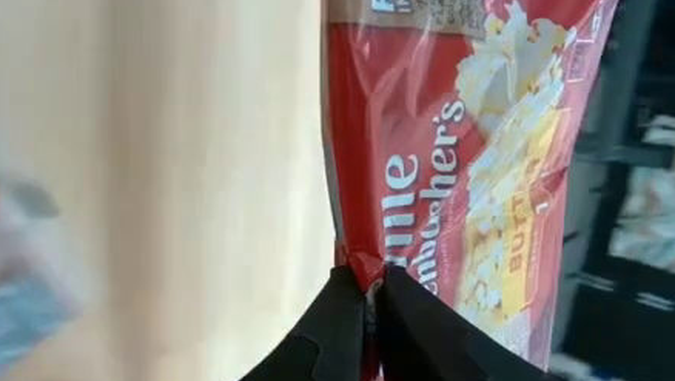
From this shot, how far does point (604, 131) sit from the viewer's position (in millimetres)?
2697

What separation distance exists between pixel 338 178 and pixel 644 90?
299.6cm

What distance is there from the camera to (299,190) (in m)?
0.34

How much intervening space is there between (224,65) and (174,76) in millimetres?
30

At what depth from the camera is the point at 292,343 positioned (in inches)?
2.74

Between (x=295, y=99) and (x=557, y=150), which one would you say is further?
(x=295, y=99)

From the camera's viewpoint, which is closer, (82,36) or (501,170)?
(501,170)

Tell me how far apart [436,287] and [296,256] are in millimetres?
237

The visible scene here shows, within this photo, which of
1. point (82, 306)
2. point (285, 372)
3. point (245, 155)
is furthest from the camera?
point (245, 155)

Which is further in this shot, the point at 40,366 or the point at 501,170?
the point at 40,366

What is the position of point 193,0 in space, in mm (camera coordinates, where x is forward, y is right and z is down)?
(239, -69, -91)

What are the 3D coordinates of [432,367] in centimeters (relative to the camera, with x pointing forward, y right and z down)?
(6.6, 1.3, 2.4)

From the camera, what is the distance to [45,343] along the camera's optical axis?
0.22 meters

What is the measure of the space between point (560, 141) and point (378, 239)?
76 mm

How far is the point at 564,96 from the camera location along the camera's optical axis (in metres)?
0.14

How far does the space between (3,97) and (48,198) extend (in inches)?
1.76

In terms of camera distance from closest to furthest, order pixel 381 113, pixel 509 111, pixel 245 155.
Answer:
pixel 381 113 < pixel 509 111 < pixel 245 155

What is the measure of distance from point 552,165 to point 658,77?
2935 mm

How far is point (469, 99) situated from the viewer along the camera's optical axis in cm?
11.7

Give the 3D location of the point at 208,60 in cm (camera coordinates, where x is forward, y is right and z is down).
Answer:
(25.4, -6.6, -6.6)

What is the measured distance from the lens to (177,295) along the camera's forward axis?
0.28m

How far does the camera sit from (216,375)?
314 mm

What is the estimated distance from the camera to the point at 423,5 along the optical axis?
106 mm
